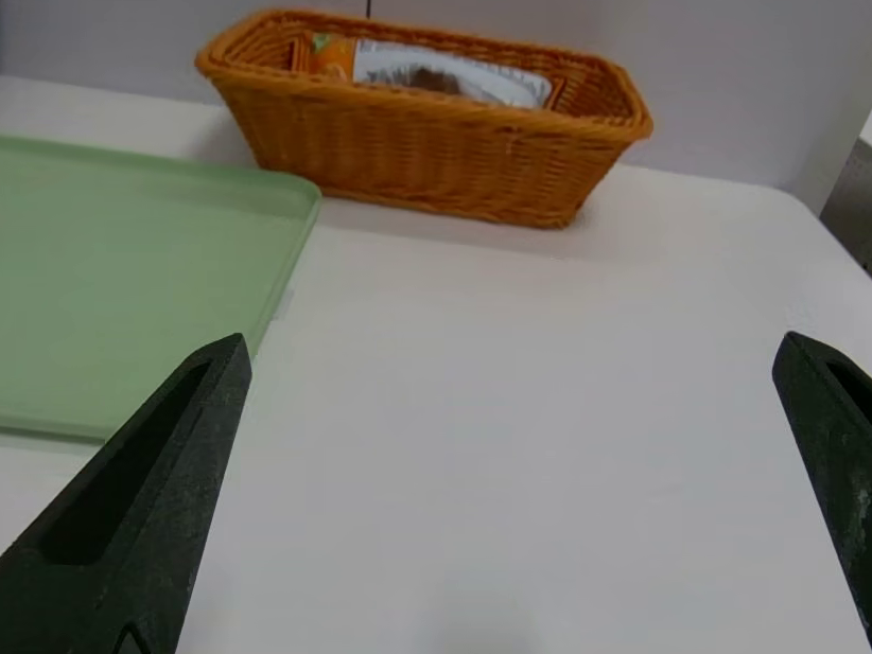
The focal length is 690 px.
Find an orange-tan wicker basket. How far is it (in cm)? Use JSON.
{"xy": [424, 146], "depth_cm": 44.2}
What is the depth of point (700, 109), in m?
0.592
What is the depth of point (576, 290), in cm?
42.8
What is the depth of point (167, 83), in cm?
58.8
